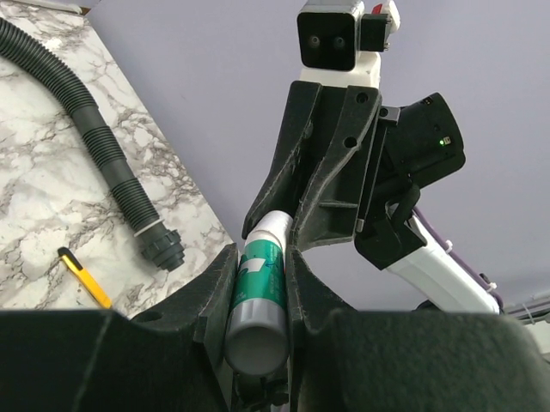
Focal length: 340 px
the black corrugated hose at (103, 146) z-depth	21.4 inches
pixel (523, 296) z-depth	29.1 inches
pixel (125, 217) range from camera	22.2 inches
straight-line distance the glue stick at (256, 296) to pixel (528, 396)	3.2 inches
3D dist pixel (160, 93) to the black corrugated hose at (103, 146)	10.9 inches
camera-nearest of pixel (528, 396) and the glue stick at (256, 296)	Pixel (528, 396)
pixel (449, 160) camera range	11.6 inches
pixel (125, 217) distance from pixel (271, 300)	20.7 inches
